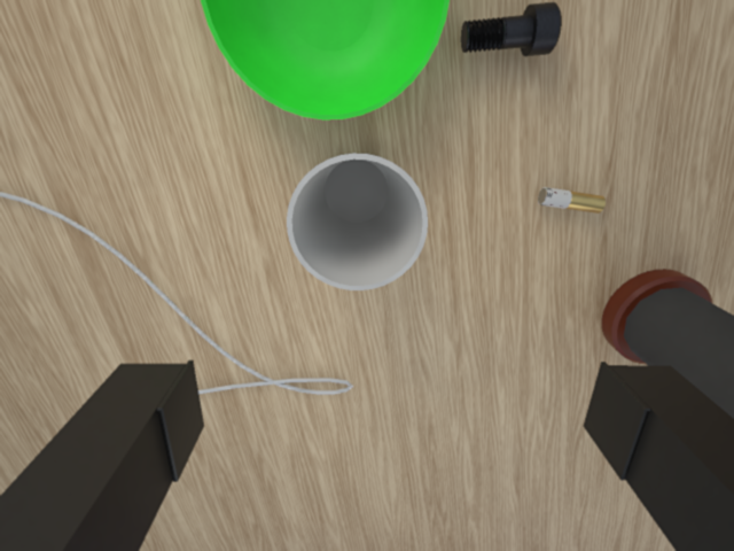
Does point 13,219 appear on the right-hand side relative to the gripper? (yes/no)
no
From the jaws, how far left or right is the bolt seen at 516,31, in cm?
About 9.6 centimeters right, I think.
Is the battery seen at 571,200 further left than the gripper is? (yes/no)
no
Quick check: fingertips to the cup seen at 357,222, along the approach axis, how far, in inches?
About 10.0 inches, forward only.
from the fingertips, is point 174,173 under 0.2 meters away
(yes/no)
no
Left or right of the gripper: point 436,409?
Right for point 436,409.
